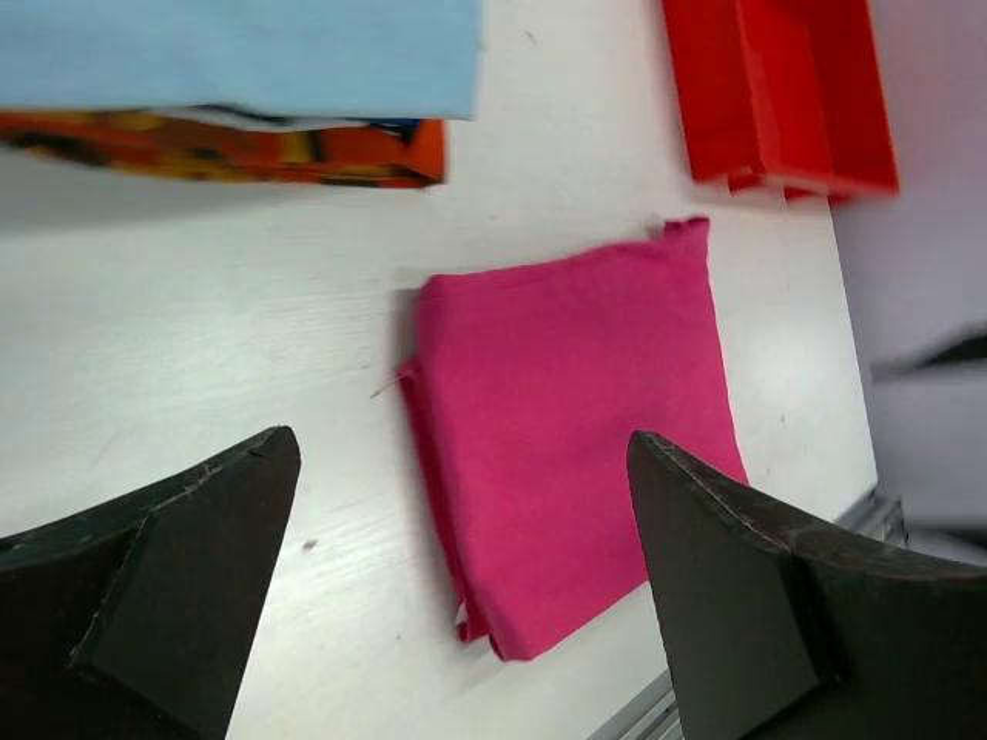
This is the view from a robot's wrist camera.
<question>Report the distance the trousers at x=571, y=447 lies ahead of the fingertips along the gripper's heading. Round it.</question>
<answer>About 6 inches.</answer>
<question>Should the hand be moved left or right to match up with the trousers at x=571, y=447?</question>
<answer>right</answer>
